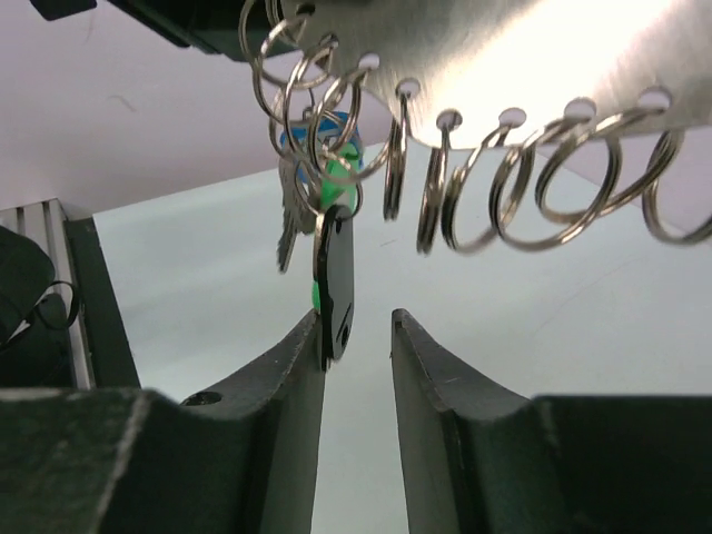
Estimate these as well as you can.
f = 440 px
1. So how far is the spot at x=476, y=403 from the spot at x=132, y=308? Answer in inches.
Approx. 18.1 inches.
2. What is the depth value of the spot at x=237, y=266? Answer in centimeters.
Approx. 50.8 centimeters.
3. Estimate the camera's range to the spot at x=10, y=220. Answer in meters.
Approx. 0.552 meters.
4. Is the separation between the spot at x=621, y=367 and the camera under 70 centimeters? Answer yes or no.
Yes.
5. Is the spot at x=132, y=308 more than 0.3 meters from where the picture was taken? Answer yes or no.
Yes.
